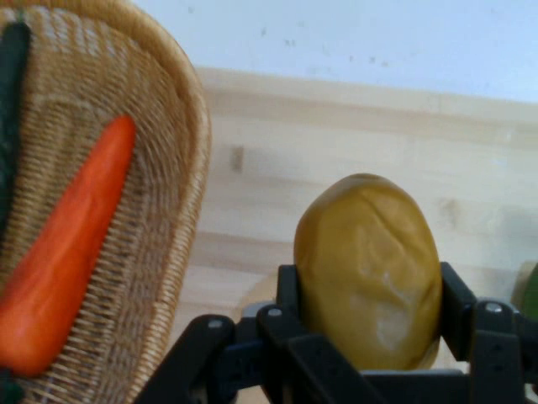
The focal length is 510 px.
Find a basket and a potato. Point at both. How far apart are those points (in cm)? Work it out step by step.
Basket: at (173, 168), depth ~ 34.0 cm
Potato: at (369, 269), depth ~ 15.6 cm
Gap across the image ~ 10.4 cm
Depth gap = 34.0 - 15.6 = 18.4 cm
Total distance = sqrt(gap across the image**2 + depth gap**2) = sqrt(10.4**2 + 18.4**2) = 21.1 cm
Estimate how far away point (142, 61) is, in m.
0.344
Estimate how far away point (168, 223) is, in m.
0.323
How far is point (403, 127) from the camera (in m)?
0.379
